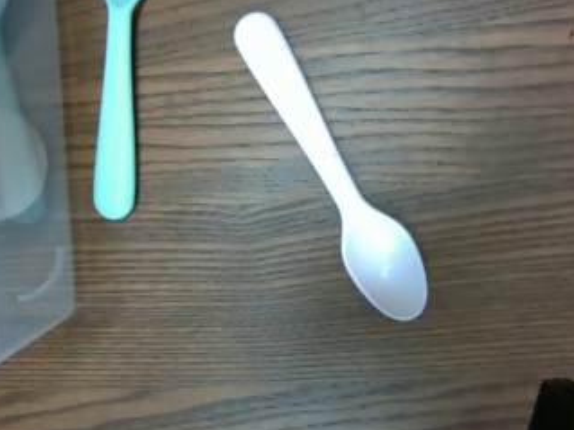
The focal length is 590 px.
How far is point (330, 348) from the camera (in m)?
0.283
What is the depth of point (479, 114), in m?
0.265
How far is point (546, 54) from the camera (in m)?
0.259
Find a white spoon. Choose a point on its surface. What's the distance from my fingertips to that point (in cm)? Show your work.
Where the fingertips would meet: pixel (243, 413), depth ≈ 9.5 cm
White spoon: pixel (380, 252), depth ≈ 26.6 cm
Ahead = object depth - fingertip depth = 26.6 - 9.5 = 17.1 cm
Right of the fingertips ≈ 6.2 cm
Down from the fingertips ≈ -1.0 cm
Total distance = √(ahead² + right² + down²) = √(17.1² + 6.2² + (-1.0)²) = 18.2 cm
